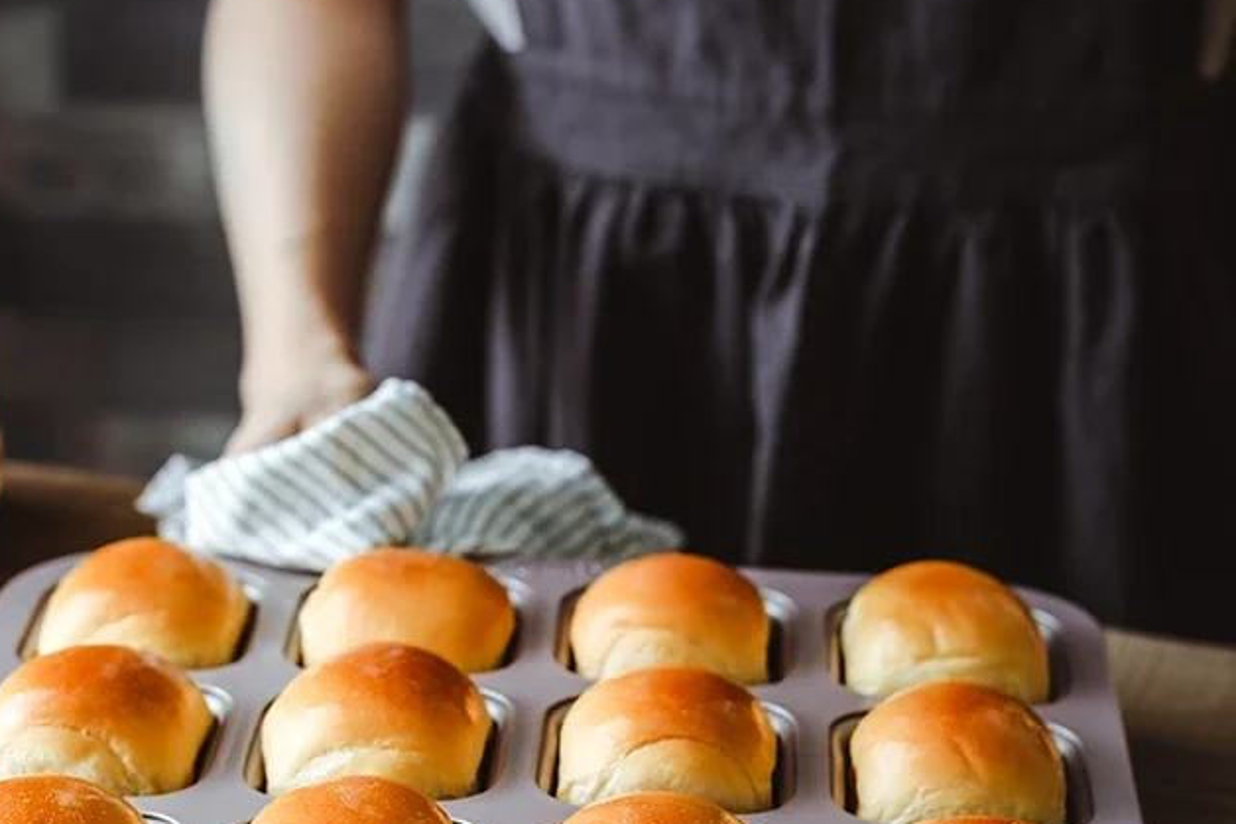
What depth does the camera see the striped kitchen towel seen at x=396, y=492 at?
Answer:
About 1135 mm from the camera.
